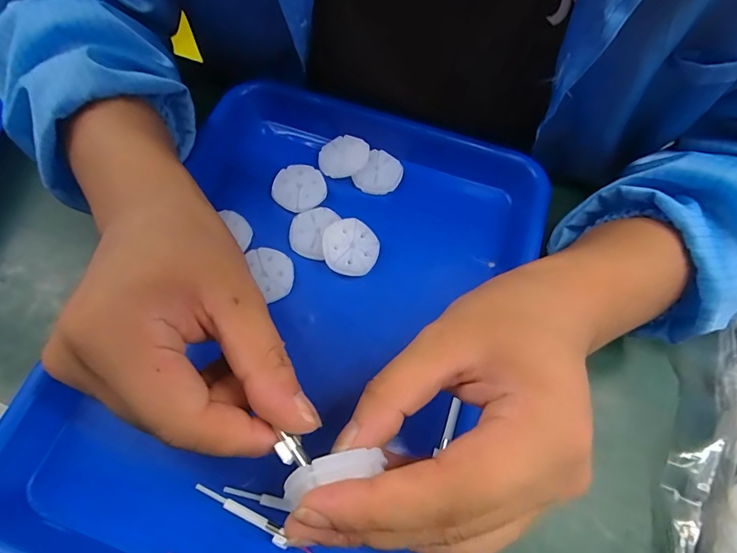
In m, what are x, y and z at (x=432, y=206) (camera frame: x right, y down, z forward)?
(0.048, -0.052, 0.330)

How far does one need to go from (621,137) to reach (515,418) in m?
0.230

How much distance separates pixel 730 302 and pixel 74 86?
347 mm

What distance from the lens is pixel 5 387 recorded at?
25.7cm

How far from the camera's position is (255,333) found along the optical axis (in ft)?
0.567

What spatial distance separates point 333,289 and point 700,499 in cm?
23.8

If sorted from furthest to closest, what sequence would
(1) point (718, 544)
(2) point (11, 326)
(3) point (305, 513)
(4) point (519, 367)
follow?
(2) point (11, 326), (1) point (718, 544), (4) point (519, 367), (3) point (305, 513)

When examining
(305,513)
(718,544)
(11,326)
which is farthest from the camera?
(11,326)

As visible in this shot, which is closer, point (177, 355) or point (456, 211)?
point (177, 355)

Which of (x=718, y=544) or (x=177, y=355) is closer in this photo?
(x=177, y=355)

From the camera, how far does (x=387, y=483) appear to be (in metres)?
0.137

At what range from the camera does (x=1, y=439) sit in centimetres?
21.8

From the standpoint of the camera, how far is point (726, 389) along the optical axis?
0.267m

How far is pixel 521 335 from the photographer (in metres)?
0.174

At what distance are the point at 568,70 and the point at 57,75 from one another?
0.890 ft

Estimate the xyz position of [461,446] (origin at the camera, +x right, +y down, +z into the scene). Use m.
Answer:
(0.030, 0.054, 0.141)

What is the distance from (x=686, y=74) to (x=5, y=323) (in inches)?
16.64

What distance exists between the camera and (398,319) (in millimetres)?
305

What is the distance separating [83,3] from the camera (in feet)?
0.814

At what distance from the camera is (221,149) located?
31.7cm

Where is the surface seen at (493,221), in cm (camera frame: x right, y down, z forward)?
(9.1, -4.0, 32.3)

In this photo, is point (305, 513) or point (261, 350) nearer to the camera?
point (305, 513)

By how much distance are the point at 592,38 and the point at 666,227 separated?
103mm
